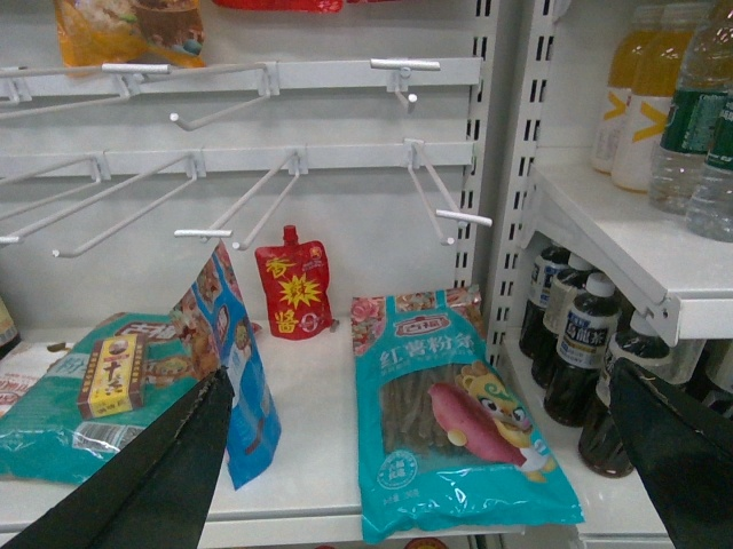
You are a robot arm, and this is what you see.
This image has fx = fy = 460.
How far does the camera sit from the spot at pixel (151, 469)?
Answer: 7.0 cm
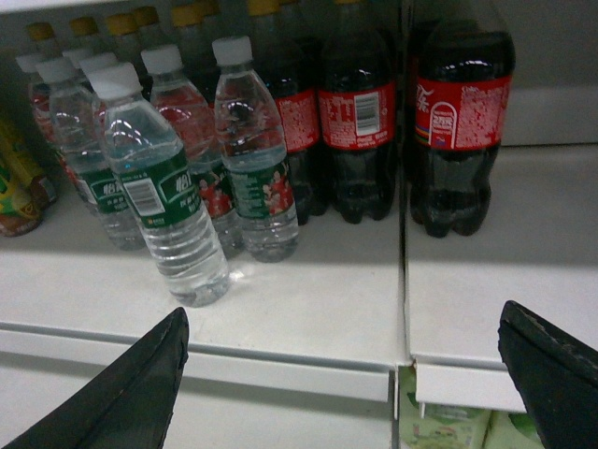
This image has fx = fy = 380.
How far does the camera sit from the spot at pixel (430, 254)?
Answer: 38.7 cm
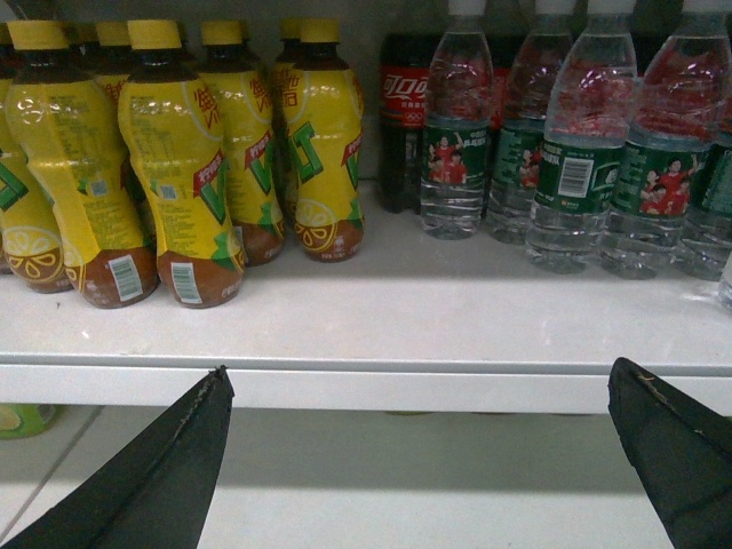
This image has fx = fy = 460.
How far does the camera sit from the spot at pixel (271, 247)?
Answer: 43.8 cm
